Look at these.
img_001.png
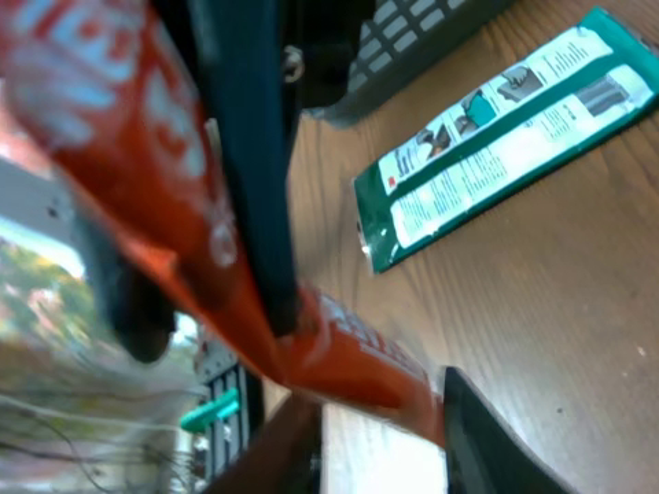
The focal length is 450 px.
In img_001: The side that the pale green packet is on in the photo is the right.
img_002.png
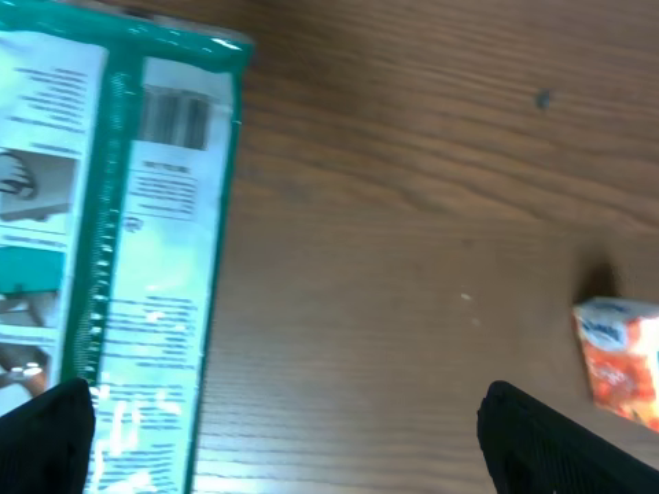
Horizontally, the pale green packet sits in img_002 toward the left.
